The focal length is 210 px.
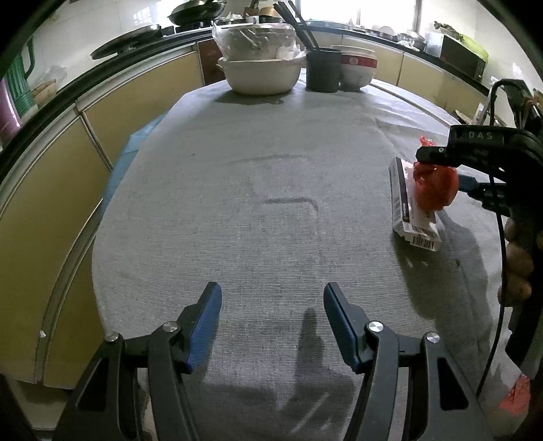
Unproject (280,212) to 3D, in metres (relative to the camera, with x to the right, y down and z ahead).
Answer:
(0.009, -0.018, 0.187)

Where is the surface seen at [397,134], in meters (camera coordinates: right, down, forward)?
(0.210, -0.163, 0.272)

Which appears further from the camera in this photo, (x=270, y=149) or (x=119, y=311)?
(x=270, y=149)

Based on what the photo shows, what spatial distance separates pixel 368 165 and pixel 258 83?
26.0cm

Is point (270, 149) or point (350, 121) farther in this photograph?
point (350, 121)

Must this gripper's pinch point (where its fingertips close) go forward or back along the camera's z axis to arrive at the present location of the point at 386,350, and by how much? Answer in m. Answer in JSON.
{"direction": "back", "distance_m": 0.073}

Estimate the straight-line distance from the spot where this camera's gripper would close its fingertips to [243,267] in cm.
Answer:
3.7

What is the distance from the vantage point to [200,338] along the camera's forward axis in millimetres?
78

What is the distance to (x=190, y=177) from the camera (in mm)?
218

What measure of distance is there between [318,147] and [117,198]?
10.29 inches

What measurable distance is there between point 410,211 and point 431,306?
91 mm

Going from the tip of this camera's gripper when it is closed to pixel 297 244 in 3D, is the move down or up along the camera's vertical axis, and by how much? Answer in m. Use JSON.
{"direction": "up", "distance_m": 0.025}

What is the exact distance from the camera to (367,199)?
0.639 feet

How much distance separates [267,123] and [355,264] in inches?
9.23

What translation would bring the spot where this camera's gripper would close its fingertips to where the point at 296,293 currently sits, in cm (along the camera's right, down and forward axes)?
(1.9, 1.0, 1.7)

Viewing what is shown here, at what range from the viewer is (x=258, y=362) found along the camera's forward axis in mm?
121

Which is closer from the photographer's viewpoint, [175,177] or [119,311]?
[119,311]

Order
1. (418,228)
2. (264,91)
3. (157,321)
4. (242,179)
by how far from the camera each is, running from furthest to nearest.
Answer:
(264,91) > (242,179) > (418,228) > (157,321)

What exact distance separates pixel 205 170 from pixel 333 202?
0.470 feet

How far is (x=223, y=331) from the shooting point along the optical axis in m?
0.133

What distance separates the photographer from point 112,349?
5.5 cm

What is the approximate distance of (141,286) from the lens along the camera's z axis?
149 millimetres

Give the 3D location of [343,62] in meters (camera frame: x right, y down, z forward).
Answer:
(0.159, -0.370, 0.318)

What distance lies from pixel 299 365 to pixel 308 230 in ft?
0.359

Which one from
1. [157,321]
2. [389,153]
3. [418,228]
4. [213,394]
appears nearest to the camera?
[213,394]

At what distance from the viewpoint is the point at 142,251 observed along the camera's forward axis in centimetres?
16.7

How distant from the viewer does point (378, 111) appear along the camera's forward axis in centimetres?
32.0
